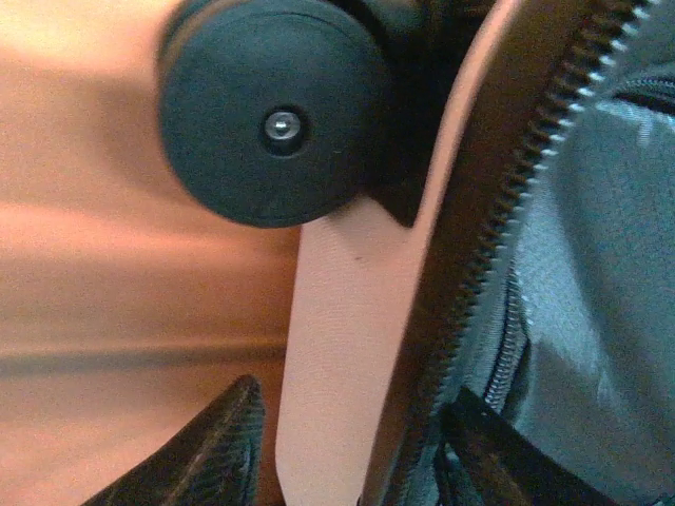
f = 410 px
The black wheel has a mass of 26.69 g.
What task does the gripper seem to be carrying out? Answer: The gripper seems to be handling the zippered edge of an open suitcase or bag.
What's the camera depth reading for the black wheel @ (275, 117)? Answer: 8.3 cm.
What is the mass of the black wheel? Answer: The black wheel has a mass of 26.69 g.
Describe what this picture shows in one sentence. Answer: A close-up view shows black gripper fingers at the zippered edge of what looks like an open suitcase or bag, with a black wheel beside it.
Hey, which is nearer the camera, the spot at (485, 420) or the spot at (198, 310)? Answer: The spot at (485, 420).
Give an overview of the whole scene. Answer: A dark zippered edge runs diagonally through the view, with grey fabric to its right and a pale panel to its left. A round black wheel with a metal fastener at its center sits at the upper left, in front of an orange-brown background. Two dark gripper fingers reach in from the bottom.
